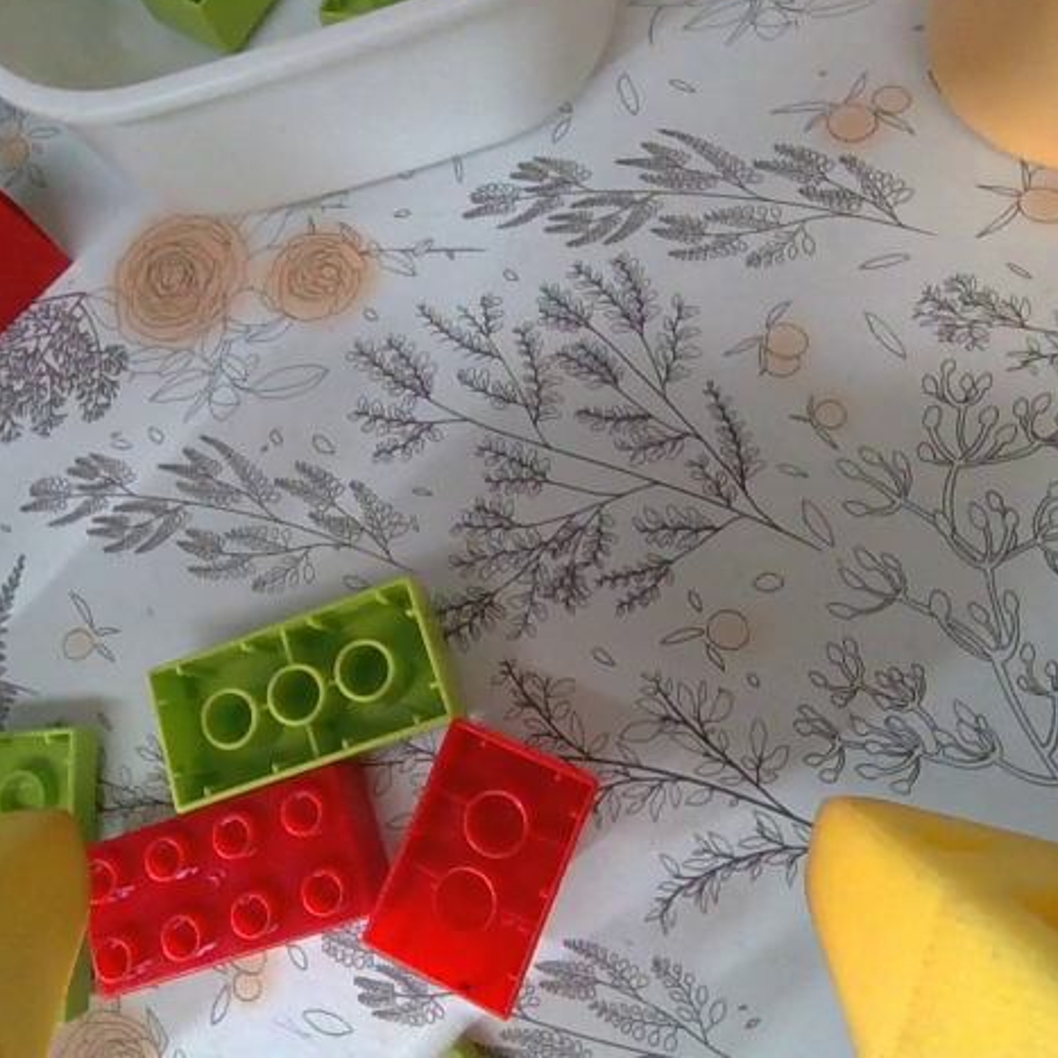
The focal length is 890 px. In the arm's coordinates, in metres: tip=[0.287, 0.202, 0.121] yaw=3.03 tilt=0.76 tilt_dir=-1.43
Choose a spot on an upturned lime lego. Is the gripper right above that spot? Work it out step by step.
Upturned lime lego: pixel (300, 689)
Where the gripper would land: (542, 816)
Error right in the picture ≈ -0.053 m
Error up in the picture ≈ 0.026 m
Picture right, in the arm's axes = (cos(yaw), sin(yaw)) = (cos(3.03), sin(3.03)) = (-0.994, 0.111)
Picture up, in the arm's axes = (-sin(yaw), cos(yaw)) = (-0.111, -0.994)
Move = error right × picture right + error up × picture up = -0.053 × (-0.994, 0.111) + 0.026 × (-0.111, -0.994) = (0.050, -0.032) m
Goal = tip + move = (0.287, 0.202) + (0.050, -0.032) = (0.337, 0.170) m
Distance to move = √(0.050² + (-0.032)²) = 0.059 m
Lined up (within 0.02 m)? 0.059 ≥ 0.02, so no
